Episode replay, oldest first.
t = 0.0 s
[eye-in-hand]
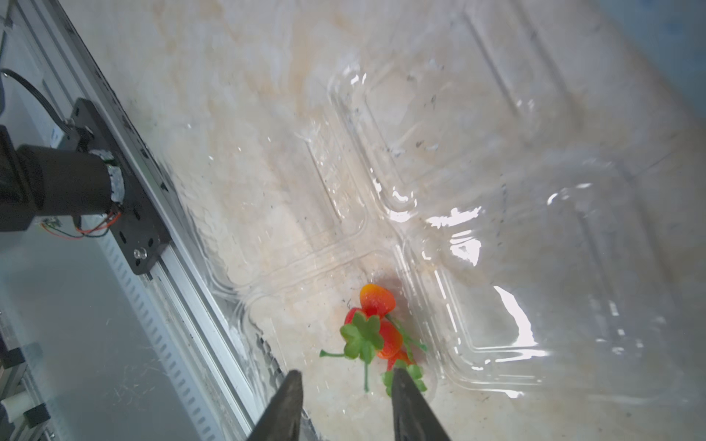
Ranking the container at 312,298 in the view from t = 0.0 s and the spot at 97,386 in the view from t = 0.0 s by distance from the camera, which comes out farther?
The spot at 97,386 in the view from t = 0.0 s, by depth.
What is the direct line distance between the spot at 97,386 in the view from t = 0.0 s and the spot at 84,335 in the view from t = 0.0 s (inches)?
I get 2.8 inches.
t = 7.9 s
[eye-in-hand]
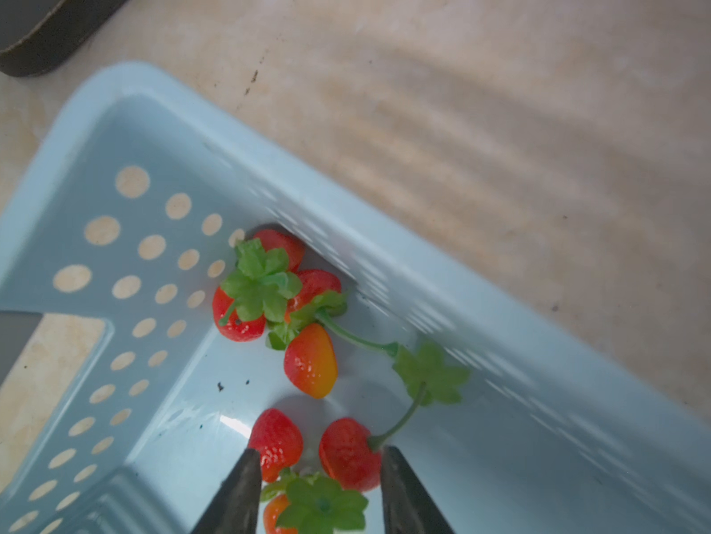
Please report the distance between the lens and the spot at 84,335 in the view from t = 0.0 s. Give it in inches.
13.8 inches, roughly.
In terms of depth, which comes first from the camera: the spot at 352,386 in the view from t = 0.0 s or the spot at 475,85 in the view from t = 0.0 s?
It's the spot at 475,85 in the view from t = 0.0 s.
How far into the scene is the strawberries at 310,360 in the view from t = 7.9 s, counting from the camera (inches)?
The camera is 4.2 inches from the strawberries at 310,360 in the view from t = 7.9 s.
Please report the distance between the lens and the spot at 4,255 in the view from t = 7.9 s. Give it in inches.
I'd say 2.3 inches.
